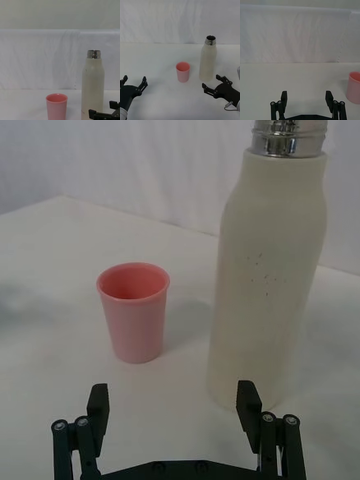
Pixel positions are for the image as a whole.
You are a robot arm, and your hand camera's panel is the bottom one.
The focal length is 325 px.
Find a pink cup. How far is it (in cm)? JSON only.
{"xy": [134, 311], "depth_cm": 28.1}
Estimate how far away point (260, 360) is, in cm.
24.0
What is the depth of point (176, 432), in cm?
26.0
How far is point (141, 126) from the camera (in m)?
0.56
